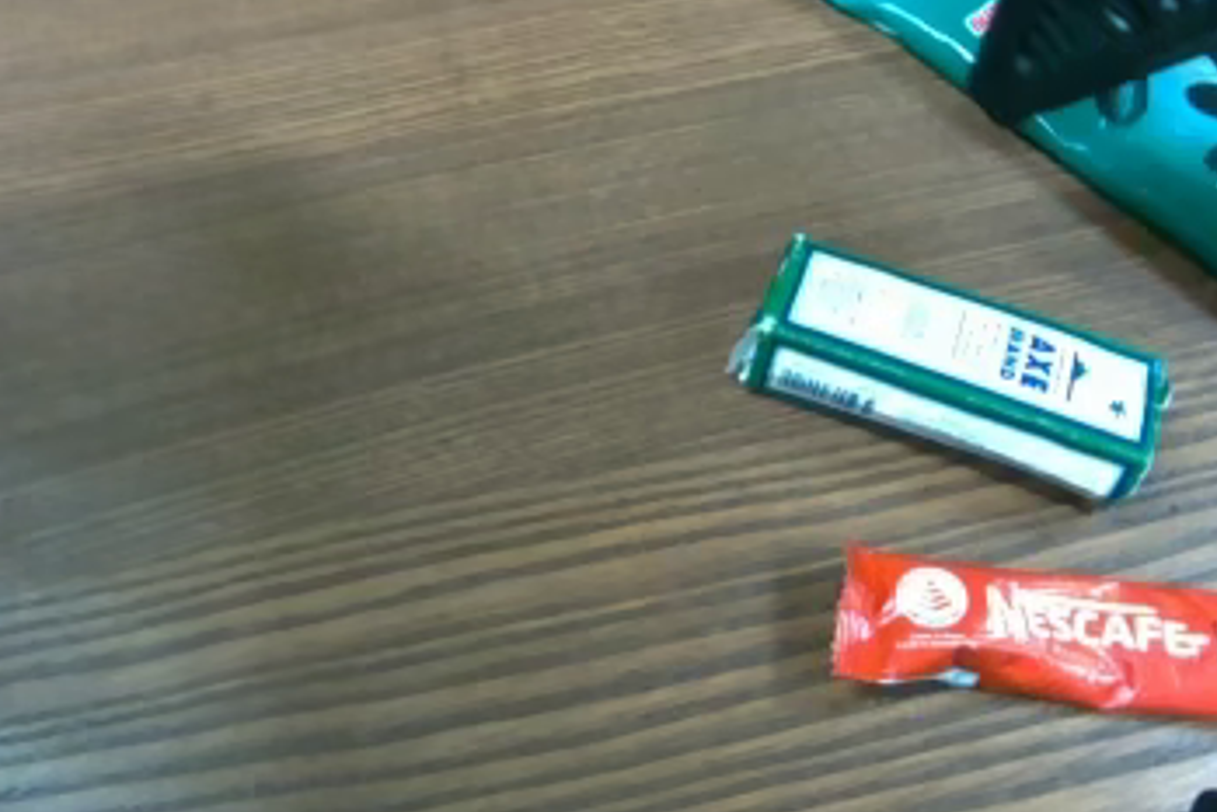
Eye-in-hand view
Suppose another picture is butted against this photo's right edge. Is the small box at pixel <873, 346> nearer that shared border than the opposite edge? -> Yes
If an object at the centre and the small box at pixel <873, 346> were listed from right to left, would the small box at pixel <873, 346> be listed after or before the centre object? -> Before
